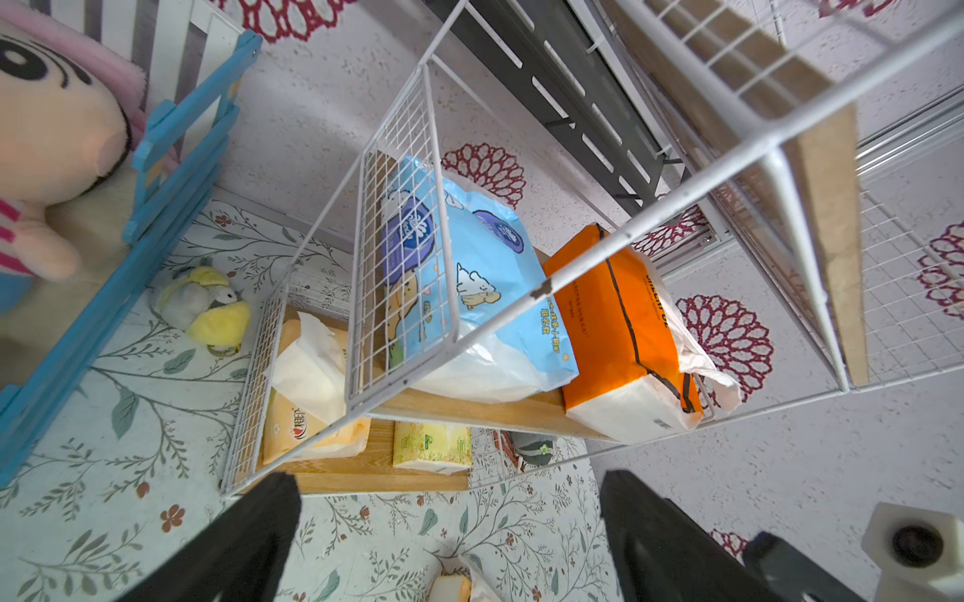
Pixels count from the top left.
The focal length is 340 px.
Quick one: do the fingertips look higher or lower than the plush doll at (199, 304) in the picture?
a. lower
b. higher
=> a.
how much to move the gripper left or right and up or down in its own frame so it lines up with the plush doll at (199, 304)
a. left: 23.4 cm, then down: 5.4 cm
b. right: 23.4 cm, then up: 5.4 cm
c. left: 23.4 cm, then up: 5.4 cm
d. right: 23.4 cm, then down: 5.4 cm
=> a.
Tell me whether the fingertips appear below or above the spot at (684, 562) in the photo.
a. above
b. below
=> a.
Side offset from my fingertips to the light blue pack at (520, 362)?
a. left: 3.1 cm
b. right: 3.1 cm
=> b.
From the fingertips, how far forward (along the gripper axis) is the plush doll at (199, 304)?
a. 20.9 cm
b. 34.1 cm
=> a.
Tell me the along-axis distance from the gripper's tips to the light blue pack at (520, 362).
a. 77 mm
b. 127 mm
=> a.
